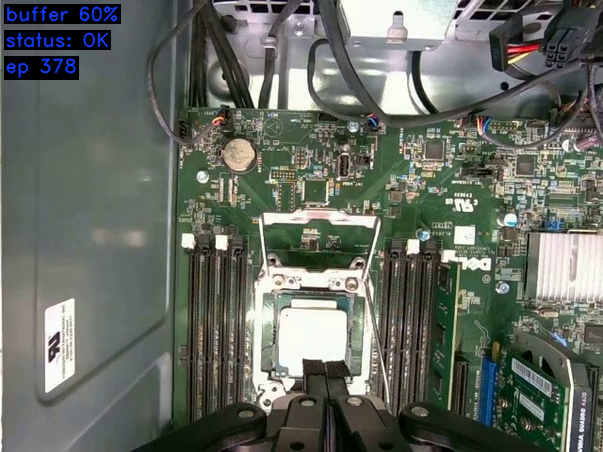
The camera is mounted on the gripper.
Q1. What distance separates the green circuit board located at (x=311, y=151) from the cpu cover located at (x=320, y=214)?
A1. ~4.0 cm

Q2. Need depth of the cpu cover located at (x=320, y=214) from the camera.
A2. ~23.7 cm

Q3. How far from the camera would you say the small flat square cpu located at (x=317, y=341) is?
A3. ~23.3 cm

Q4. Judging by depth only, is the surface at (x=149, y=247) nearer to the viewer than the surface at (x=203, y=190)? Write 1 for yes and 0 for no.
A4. 1

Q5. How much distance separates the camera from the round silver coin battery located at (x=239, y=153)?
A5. ~23.1 cm

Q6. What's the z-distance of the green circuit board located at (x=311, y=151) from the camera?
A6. ~23.6 cm

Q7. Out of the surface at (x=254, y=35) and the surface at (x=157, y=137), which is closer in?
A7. the surface at (x=157, y=137)

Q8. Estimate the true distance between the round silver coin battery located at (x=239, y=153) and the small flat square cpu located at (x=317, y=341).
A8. ~12.7 cm

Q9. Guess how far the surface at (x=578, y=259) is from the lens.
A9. ~22.5 cm

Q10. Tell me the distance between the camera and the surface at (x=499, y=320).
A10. ~23.9 cm

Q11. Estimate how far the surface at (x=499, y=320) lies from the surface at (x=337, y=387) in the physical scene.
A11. ~16.1 cm

